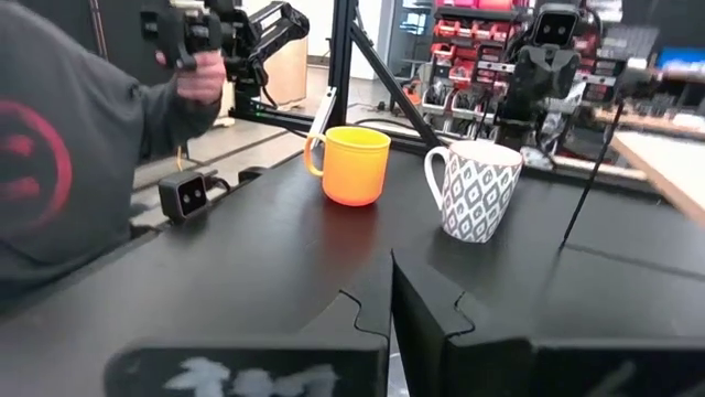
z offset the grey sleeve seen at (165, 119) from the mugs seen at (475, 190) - 19 centimeters.
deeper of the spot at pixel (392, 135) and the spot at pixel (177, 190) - The spot at pixel (392, 135).
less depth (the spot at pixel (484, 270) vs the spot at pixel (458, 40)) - The spot at pixel (484, 270).
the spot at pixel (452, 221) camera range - 44 centimeters.
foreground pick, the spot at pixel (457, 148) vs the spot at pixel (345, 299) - The spot at pixel (345, 299).
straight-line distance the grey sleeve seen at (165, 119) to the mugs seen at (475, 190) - 51 centimeters.
